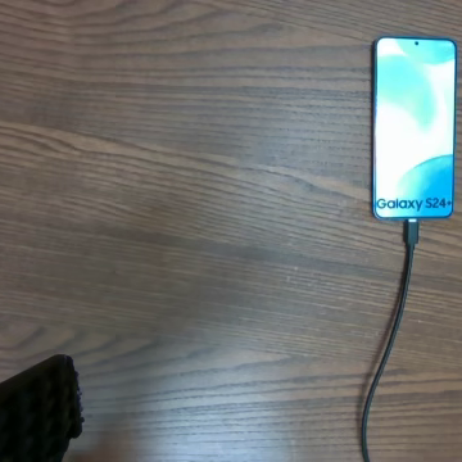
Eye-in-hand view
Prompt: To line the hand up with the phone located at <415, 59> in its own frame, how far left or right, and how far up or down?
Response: 11.7 cm to the right, 4.8 cm up.

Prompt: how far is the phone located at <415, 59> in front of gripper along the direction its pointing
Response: 31.9 cm.

